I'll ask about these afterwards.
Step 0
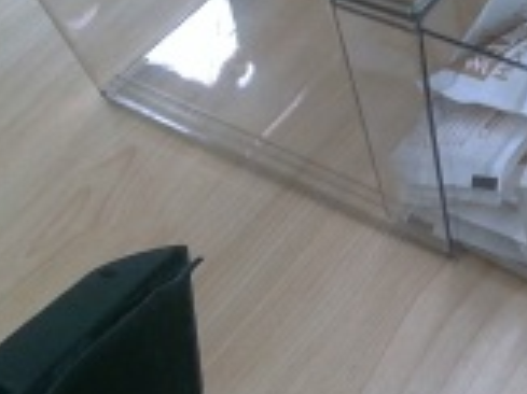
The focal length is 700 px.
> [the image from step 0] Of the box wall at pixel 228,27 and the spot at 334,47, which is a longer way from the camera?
the box wall at pixel 228,27
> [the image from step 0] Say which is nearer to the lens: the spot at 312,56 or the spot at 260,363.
the spot at 312,56
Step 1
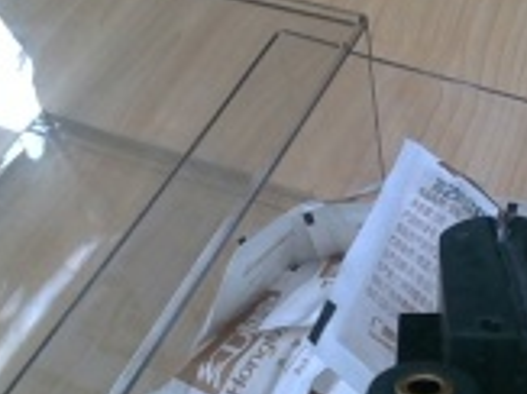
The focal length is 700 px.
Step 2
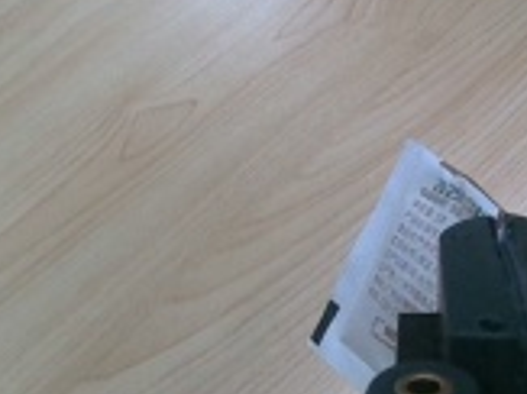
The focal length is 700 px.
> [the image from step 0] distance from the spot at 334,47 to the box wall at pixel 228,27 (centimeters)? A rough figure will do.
approximately 4 centimeters
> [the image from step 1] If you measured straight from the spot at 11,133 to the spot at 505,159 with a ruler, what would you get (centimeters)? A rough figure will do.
approximately 26 centimeters
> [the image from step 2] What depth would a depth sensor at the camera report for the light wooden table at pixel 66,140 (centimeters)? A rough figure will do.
approximately 25 centimeters
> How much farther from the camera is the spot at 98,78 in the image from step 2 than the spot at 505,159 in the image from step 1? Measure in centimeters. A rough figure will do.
4 centimeters
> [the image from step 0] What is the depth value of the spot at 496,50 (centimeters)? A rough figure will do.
approximately 23 centimeters
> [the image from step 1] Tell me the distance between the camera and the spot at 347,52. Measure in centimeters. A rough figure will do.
approximately 22 centimeters
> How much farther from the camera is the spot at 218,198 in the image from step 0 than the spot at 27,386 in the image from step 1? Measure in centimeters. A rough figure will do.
12 centimeters
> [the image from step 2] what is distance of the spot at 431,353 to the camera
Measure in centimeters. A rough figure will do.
approximately 9 centimeters
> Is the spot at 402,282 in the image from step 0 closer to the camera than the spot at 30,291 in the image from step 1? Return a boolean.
true
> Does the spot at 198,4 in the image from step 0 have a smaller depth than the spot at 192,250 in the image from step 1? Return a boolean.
false
